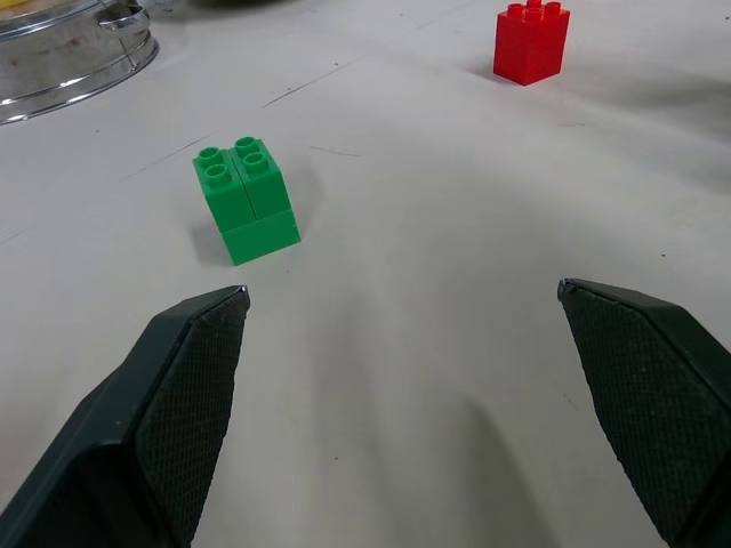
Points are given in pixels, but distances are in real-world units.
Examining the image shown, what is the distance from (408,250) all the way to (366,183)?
5.4 cm

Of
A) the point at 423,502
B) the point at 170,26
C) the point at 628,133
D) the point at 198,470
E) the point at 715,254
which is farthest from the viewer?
the point at 170,26

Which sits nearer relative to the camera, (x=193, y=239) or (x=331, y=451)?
(x=331, y=451)

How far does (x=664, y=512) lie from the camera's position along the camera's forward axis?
68 millimetres

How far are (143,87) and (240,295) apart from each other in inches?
13.17

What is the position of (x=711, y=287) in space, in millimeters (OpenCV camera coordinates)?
(122, 4, 157)

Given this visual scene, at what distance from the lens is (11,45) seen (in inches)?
12.47

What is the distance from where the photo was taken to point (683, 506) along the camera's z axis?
0.208 ft

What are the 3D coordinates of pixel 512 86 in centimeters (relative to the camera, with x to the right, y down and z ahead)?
(9.1, -11.8, 27.8)

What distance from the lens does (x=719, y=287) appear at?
0.16 metres

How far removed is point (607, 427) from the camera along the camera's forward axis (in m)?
0.08

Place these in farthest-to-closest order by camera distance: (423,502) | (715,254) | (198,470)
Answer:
(715,254)
(423,502)
(198,470)

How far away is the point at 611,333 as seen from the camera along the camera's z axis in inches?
3.23

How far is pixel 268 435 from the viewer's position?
0.441ft

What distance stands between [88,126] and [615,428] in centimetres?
36.3

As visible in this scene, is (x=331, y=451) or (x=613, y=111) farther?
(x=613, y=111)

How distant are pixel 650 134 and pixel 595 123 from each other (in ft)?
0.09

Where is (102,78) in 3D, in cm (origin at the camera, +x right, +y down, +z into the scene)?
(-21.5, -16.1, 36.0)

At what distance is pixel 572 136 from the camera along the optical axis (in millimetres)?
232

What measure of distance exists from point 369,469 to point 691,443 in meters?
0.08

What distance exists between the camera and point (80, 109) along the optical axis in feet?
1.11

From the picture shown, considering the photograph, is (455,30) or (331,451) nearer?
(331,451)
